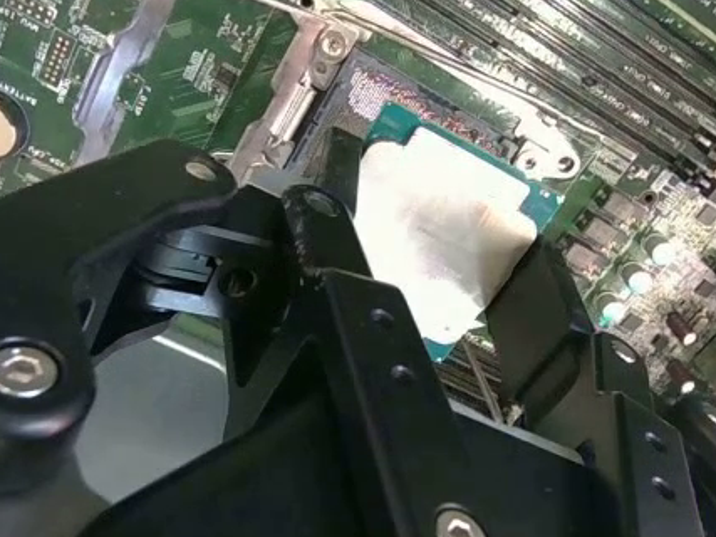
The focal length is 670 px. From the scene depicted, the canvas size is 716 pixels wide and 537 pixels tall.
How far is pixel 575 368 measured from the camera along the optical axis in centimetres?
11.9

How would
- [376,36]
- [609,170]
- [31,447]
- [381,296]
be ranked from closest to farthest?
[31,447] → [381,296] → [376,36] → [609,170]

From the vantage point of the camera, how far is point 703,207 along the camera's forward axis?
0.714 ft

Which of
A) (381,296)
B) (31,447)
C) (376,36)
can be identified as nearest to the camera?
(31,447)

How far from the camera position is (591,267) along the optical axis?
0.749 feet

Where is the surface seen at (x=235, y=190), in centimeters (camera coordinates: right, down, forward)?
(-2.0, -1.3, 10.7)

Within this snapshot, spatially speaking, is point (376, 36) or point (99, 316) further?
point (376, 36)

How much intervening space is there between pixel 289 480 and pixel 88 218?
0.138 feet

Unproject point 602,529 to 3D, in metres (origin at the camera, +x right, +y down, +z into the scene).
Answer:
(0.030, 0.032, 0.079)

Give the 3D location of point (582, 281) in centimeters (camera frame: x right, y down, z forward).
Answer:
(7.9, 0.4, 22.9)

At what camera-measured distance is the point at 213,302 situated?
0.351 feet

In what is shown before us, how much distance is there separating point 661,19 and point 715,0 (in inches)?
0.65

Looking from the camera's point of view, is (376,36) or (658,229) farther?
(658,229)

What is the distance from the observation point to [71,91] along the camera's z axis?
202 mm

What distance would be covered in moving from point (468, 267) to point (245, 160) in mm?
88

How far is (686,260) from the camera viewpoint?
0.227 metres

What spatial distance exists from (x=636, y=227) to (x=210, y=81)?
0.147 meters

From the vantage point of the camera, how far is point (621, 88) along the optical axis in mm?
196

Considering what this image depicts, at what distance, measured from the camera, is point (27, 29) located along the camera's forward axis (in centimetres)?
19.4

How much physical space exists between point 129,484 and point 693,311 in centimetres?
19.7

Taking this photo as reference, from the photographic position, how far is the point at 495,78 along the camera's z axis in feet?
0.646

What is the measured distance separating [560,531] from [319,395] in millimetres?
33

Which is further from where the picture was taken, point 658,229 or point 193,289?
point 658,229
